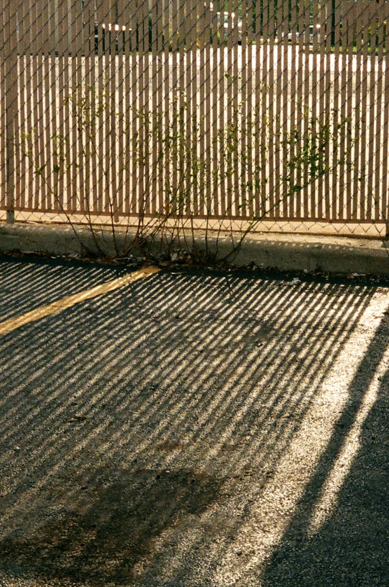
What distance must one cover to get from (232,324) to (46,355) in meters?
1.28

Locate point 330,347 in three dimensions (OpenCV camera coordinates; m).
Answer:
(0.77, 0.31, 7.16)

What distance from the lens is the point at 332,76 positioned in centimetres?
901

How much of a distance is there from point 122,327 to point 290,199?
89.6 inches

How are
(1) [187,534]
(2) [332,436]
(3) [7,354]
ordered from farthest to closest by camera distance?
(3) [7,354] > (2) [332,436] > (1) [187,534]

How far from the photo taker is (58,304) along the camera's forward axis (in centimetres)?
813

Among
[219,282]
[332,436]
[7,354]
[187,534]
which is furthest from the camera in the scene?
[219,282]

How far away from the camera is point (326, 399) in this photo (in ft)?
20.4

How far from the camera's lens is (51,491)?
198 inches

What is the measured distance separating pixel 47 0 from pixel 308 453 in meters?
5.37

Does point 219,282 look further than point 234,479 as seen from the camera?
Yes

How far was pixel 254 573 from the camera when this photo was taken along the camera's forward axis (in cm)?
422

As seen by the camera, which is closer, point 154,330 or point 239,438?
point 239,438

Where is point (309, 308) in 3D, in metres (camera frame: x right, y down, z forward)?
(0.73, 0.10, 8.08)

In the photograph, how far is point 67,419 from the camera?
19.4ft

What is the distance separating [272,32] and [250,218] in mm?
1364

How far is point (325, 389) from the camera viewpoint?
6.37 metres

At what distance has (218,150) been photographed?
9468 mm

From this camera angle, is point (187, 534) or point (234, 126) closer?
point (187, 534)

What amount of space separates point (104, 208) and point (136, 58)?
3.92ft

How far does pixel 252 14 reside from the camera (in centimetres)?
907

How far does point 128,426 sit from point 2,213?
5.02m

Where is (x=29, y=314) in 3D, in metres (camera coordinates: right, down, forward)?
(-1.02, 0.13, 7.84)
